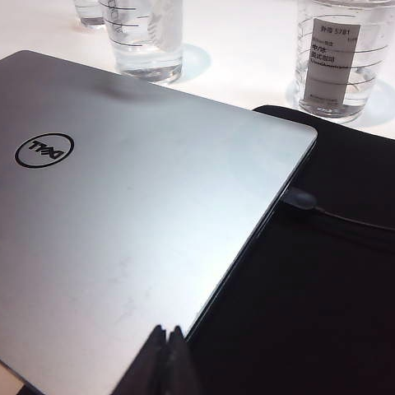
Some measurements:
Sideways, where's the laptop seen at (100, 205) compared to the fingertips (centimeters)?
left by 5.5
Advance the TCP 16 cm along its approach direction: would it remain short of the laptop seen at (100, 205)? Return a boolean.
False
